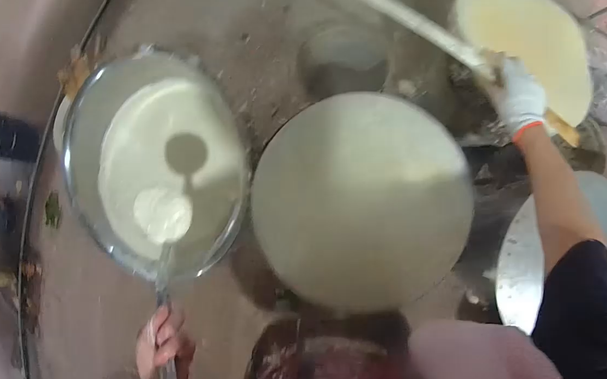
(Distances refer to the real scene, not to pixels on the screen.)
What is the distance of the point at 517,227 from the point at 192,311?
1274 millimetres

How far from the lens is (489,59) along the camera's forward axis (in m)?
0.495

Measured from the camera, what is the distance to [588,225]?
0.289 meters

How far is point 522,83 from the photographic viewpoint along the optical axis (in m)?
0.432

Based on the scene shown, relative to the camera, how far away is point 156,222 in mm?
461

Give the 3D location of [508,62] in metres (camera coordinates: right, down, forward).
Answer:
(0.327, -0.204, 0.441)

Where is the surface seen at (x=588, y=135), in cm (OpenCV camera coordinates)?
(92.9, -16.1, 79.9)

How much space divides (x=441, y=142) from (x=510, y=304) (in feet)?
1.123

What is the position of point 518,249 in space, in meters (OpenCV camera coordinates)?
(0.392, 0.122, 0.524)

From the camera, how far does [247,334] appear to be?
4.451ft

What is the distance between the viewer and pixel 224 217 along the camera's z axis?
31.28 inches

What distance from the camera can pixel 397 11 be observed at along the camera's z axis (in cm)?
52.1

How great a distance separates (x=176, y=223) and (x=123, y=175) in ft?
1.397

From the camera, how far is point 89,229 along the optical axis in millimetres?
765

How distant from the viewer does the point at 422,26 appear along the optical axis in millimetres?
516
